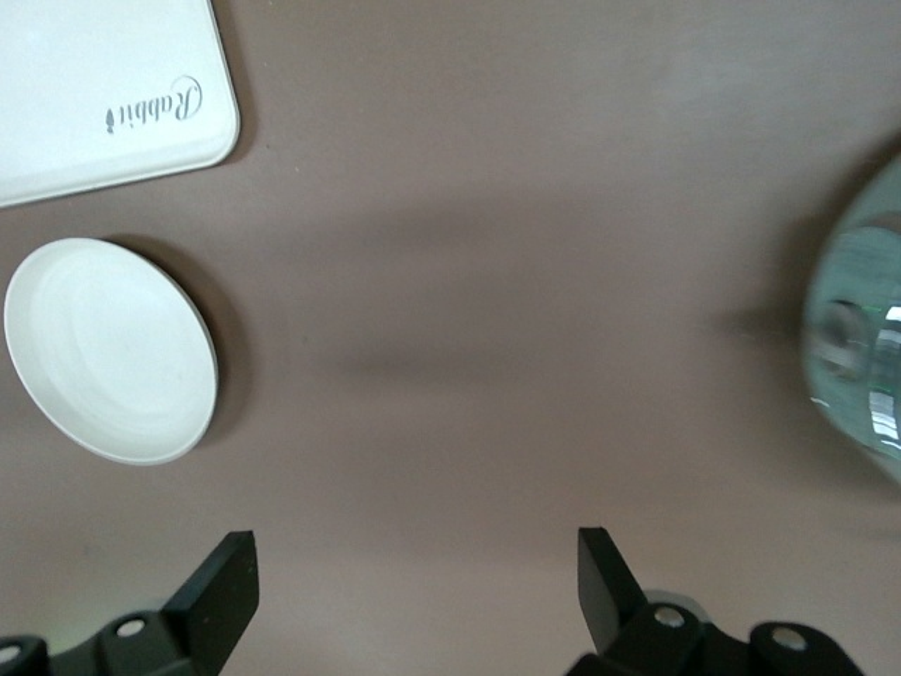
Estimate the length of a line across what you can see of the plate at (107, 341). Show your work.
True span ≈ 20.1 cm
Edge pixels: (23, 262), (199, 438)
Span in pixels = √((199 - 23)² + (438 - 262)²) = 249 px
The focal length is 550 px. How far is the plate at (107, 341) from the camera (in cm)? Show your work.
Distance = focal length · true span / span in pixels = 550 · 20.1 / 249 = 44.4 cm
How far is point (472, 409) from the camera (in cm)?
42.1
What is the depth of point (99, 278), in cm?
44.8
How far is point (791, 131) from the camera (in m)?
0.32
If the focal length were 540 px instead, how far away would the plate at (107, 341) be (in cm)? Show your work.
Distance = focal length · true span / span in pixels = 540 · 20.1 / 249 = 43.6 cm
